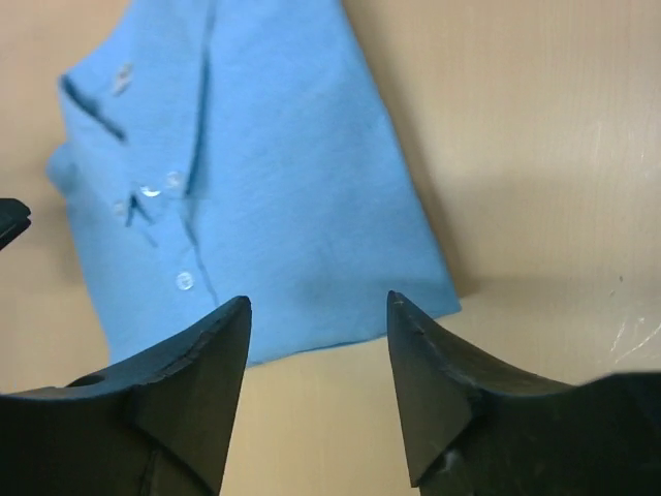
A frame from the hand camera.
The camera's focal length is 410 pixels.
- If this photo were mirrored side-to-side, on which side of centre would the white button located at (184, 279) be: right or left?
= right
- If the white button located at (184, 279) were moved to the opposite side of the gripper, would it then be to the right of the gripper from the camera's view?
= yes
